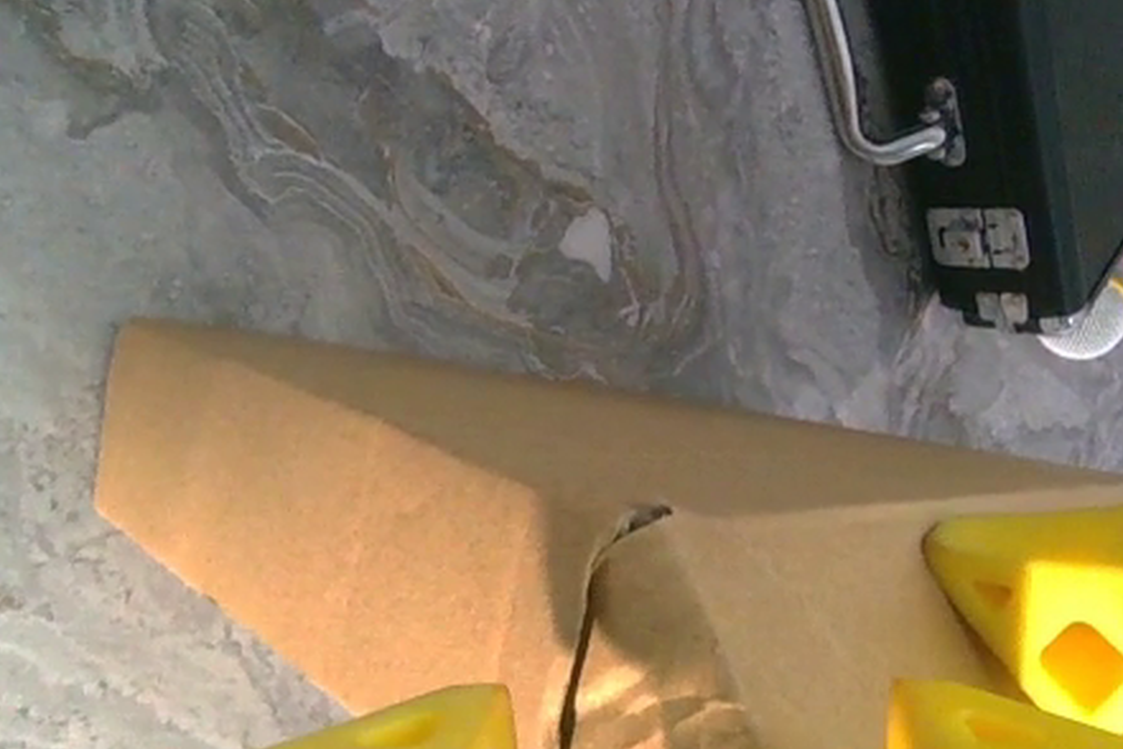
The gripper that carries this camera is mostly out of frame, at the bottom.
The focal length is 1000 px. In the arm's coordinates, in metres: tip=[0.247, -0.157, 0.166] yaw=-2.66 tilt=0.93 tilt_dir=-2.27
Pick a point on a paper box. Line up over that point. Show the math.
Paper box: at (696, 589)
Spot straight below the gripper: (581, 689)
Offset right in the image ≈ 0.010 m
Offset up in the image ≈ 0.010 m
Image right, in the arm's axes = (cos(yaw), sin(yaw)) = (cos(-2.66), sin(-2.66)) = (-0.886, -0.463)
Image up, in the arm's axes = (-sin(yaw), cos(yaw)) = (0.463, -0.886)
Move = offset right × image right + offset up × image up = 0.010 × (-0.886, -0.463) + 0.010 × (0.463, -0.886) = (-0.004, -0.013) m
Goal = tip + move = (0.247, -0.157) + (-0.004, -0.013) = (0.243, -0.170) m
Length of the move = √((-0.004)² + (-0.013)²) = 0.014 m
Lined up before moving (within 0.02 m)? 0.014 < 0.02, so yes
